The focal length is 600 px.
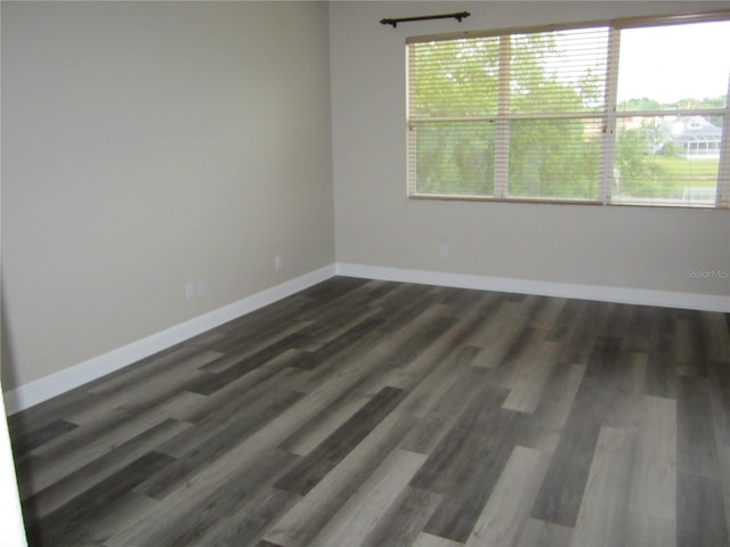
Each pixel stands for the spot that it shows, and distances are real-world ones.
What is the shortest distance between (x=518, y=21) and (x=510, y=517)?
13.4 ft

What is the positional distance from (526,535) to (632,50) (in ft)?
12.8

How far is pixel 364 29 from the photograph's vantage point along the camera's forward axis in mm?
5523

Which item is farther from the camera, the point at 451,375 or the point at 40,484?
the point at 451,375

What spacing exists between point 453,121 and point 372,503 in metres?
3.85

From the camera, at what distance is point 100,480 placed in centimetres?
256

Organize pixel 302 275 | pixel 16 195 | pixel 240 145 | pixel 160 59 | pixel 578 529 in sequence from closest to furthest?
1. pixel 578 529
2. pixel 16 195
3. pixel 160 59
4. pixel 240 145
5. pixel 302 275

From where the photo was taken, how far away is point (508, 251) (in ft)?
17.6

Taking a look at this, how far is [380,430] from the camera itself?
9.73 ft

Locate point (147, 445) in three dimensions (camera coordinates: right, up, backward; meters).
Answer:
(-1.03, -0.81, -2.85)

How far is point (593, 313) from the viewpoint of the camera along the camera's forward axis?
15.5 ft

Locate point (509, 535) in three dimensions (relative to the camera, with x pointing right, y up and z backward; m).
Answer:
(0.52, -0.95, -2.18)

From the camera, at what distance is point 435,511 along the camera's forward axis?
232 cm

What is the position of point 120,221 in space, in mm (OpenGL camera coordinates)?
(-1509, 320, -3717)

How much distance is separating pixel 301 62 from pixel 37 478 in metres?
3.96

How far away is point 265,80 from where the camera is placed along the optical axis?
489 centimetres

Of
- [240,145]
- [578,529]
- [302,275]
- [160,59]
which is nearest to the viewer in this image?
[578,529]

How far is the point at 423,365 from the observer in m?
3.77

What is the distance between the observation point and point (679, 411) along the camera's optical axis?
310cm

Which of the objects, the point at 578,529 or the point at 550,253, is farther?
the point at 550,253

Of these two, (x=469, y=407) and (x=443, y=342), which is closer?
(x=469, y=407)

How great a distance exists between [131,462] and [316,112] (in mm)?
3790

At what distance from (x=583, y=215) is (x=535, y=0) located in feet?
5.85
